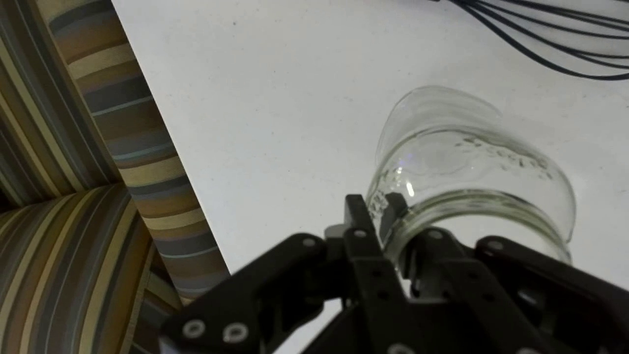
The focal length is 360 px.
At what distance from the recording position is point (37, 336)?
528 mm

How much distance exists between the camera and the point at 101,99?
409 mm

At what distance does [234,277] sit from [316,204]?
24.2cm

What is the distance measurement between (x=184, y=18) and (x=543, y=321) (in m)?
0.31

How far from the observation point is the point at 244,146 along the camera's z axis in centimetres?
33.5

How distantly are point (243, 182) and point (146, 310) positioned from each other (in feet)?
0.96

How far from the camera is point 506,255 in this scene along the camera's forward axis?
0.11m

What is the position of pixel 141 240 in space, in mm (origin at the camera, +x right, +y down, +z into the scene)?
(-264, 94, 551)

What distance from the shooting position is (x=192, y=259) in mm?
479

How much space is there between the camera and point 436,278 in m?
0.11

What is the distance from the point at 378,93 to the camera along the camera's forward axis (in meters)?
0.28

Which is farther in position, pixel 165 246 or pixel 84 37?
pixel 165 246

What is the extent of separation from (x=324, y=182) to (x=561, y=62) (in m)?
0.20

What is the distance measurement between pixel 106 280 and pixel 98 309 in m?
0.04

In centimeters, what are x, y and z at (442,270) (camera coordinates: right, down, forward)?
(3.6, 2.6, 10.2)

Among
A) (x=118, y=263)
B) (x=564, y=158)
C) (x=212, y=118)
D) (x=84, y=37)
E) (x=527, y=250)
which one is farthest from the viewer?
(x=118, y=263)

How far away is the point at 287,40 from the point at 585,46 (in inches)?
8.05

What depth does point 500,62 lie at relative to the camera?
0.827ft

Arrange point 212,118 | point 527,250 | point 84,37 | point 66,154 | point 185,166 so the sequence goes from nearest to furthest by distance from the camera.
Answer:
1. point 527,250
2. point 212,118
3. point 185,166
4. point 84,37
5. point 66,154

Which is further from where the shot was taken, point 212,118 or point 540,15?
point 212,118

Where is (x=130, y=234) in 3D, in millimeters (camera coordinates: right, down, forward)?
(-286, 86, 560)

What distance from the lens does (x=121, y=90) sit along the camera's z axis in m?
0.40

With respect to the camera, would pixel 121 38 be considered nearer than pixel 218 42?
No
